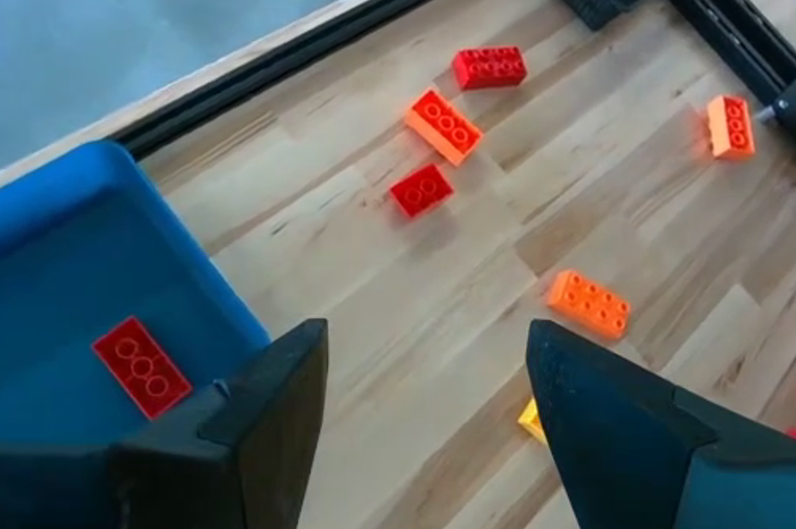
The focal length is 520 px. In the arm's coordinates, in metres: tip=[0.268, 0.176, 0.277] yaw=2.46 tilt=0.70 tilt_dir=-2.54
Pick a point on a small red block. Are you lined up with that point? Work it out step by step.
Small red block: at (156, 385)
Going straight down, the gripper lands at: (316, 404)
Error right in the image ≈ -0.108 m
Error up in the image ≈ 0.010 m
Image right, in the arm's axes = (cos(yaw), sin(yaw)) = (cos(2.46), sin(2.46)) = (-0.777, 0.630)
Image up, in the arm's axes = (-sin(yaw), cos(yaw)) = (-0.630, -0.777)
Move = error right * image right + error up * image up = -0.108 * (-0.777, 0.630) + 0.010 * (-0.630, -0.777) = (0.078, -0.076) m
Target = tip + move = (0.268, 0.176) + (0.078, -0.076) = (0.346, 0.100) m
Distance to move = sqrt(0.078^2 + (-0.076)^2) = 0.109 m
Lined up (within 0.02 m)? 0.109 >= 0.02, so no
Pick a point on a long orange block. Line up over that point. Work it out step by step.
Long orange block: at (582, 300)
Going straight down, the gripper lands at: (316, 404)
Error right in the image ≈ 0.218 m
Error up in the image ≈ 0.085 m
Image right, in the arm's axes = (cos(yaw), sin(yaw)) = (cos(2.46), sin(2.46)) = (-0.777, 0.630)
Image up, in the arm's axes = (-sin(yaw), cos(yaw)) = (-0.630, -0.777)
Move = error right * image right + error up * image up = 0.218 * (-0.777, 0.630) + 0.085 * (-0.630, -0.777) = (-0.223, 0.071) m
Target = tip + move = (0.268, 0.176) + (-0.223, 0.071) = (0.045, 0.247) m
Distance to move = sqrt((-0.223)^2 + 0.071^2) = 0.234 m
Lined up to begin with (within 0.02 m)? 0.234 >= 0.02, so no
